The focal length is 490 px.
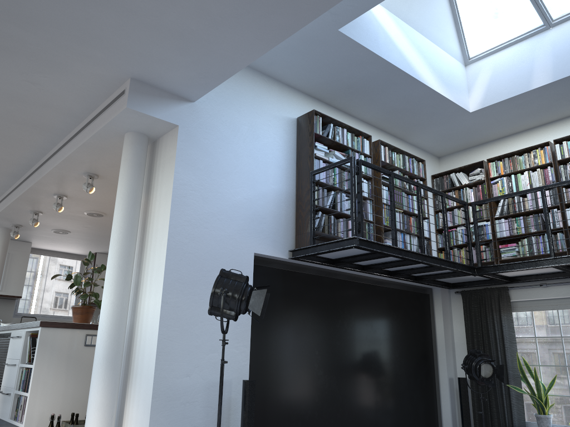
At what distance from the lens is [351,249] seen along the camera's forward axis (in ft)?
16.9

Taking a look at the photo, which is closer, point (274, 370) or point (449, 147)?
point (274, 370)

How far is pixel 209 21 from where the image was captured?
12.3ft

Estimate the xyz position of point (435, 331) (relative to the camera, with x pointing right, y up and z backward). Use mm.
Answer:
(2141, -1963, -7012)

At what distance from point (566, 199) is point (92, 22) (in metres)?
5.62

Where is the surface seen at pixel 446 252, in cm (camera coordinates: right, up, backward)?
(187, -69, -574)

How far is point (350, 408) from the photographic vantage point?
5.57 metres

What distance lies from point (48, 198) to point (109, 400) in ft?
12.8

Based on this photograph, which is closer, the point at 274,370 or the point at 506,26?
the point at 274,370

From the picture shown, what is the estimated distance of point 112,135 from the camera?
503cm

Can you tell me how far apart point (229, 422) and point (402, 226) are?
324 centimetres

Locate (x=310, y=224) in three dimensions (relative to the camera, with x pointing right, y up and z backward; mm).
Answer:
(272, -328, -5182)

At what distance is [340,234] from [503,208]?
2568mm

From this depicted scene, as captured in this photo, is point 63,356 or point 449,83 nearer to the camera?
point 63,356

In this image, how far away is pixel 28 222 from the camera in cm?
846

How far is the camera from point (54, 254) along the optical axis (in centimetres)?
1075

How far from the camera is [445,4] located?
606 centimetres

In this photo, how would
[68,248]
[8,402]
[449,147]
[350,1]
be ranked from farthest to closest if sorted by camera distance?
[68,248] → [449,147] → [8,402] → [350,1]

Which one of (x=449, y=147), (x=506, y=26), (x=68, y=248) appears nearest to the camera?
(x=506, y=26)

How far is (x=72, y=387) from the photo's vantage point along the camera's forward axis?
16.9 feet

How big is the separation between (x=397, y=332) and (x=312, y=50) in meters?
3.72

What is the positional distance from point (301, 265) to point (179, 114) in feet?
7.00

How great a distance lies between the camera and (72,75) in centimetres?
453
